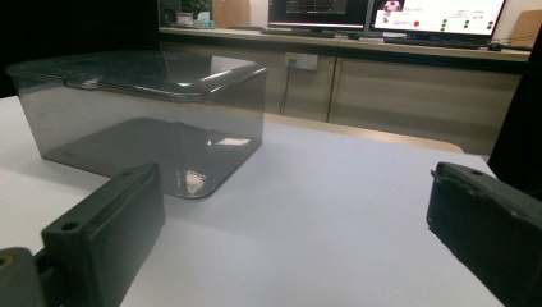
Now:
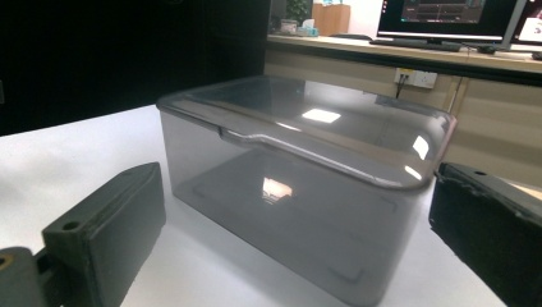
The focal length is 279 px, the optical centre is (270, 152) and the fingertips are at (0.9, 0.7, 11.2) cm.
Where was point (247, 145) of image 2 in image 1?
[88, 89]
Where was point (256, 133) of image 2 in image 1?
[92, 79]
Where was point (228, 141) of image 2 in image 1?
[73, 90]
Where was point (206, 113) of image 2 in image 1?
[53, 71]
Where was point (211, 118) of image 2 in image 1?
[57, 74]
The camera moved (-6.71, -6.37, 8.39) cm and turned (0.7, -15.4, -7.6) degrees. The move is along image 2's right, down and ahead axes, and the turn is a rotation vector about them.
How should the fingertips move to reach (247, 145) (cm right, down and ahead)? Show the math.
Same point in image 1: (88, 89)
Lens distortion: small
With the camera's turn undone = (88, 89) rotated by (-0.7, 15.4, 7.6) degrees = (189, 84)
Parallax in y = 84 − 145 = -61 px
Pixels from centre = 84 − 152 = -68 px
Depth = (focal length × move down − pixels from centre × move ahead) ÷ parallax = (279 × (-6.37) − (-68) × 8.39) ÷ (-61) = (-1777.23 − (-570.52)) ÷ (-61) = -1206.71 ÷ (-61) = 19.8 cm
Right of the camera = (x − centre x) × depth ÷ focal length = (247 − 270) × 19.8 ÷ 279 = -1.6 cm
Down from the camera = (y − centre y) × depth ÷ focal length = (145 − 152) × 19.8 ÷ 279 = -0.5 cm
Offset = (right, down, depth) − fingertips = (-1.6, -0.5, 19.8) − (0.9, 0.7, 11.2) = (-2.5, -1.2, 8.6) cm
Between the fingers? no
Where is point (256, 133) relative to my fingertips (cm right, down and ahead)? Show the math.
Same point in image 1: (92, 79)
Lens distortion: small
With the camera's turn undone = (92, 79) rotated by (-0.7, 15.4, 7.6) degrees = (193, 75)
Parallax in x = 193 − 256 = -63 px
Pixels from centre = 193 − 270 = -77 px
Depth = (focal length × move right − pixels from centre × move ahead) ÷ parallax = (279 × (-6.71) − (-77) × 8.39) ÷ (-63) = (-1872.09 − (-646.03)) ÷ (-63) = -1226.06 ÷ (-63) = 19.5 cm
Right of the camera = (x − centre x) × depth ÷ focal length = (256 − 270) × 19.5 ÷ 279 = -1.0 cm
Down from the camera = (y − centre y) × depth ÷ focal length = (133 − 152) × 19.5 ÷ 279 = -1.3 cm
Offset = (right, down, depth) − fingertips = (-1.0, -1.3, 19.5) − (0.9, 0.7, 11.2) = (-1.9, -2.0, 8.3) cm
Between the fingers? no
